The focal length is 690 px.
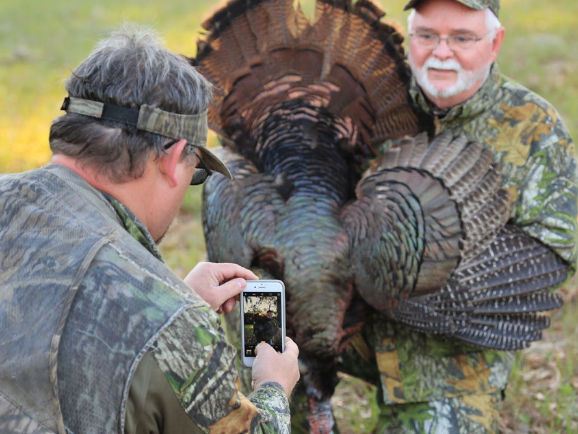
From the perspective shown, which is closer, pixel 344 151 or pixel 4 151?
pixel 344 151

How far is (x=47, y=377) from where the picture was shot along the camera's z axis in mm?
1448

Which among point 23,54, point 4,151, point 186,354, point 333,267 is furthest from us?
point 23,54

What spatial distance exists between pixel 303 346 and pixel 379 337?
20.3 inches

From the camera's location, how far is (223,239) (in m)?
3.03

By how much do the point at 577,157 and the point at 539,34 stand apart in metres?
4.30

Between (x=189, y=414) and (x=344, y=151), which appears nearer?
(x=189, y=414)

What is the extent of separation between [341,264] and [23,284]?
1.57m

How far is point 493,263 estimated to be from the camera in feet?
9.93

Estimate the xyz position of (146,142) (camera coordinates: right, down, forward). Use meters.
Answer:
(-0.34, -0.18, 1.66)

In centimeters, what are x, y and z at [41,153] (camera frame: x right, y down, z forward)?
(-241, -62, 672)

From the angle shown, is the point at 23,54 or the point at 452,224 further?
the point at 23,54

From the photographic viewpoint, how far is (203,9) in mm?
12145

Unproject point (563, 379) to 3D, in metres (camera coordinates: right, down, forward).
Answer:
(1.46, 0.87, 3.68)

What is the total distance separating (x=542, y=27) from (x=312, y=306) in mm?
8664

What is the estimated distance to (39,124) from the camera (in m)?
7.41

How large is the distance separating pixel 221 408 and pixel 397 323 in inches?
69.2

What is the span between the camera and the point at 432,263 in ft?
9.56

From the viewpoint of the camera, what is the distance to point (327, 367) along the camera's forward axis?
2965 millimetres

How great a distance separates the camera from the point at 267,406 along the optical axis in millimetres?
1727

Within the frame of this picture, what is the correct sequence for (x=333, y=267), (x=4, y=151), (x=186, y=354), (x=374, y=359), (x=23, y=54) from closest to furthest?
(x=186, y=354) < (x=333, y=267) < (x=374, y=359) < (x=4, y=151) < (x=23, y=54)

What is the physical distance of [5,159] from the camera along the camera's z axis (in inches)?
257

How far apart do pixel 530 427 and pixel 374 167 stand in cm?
153
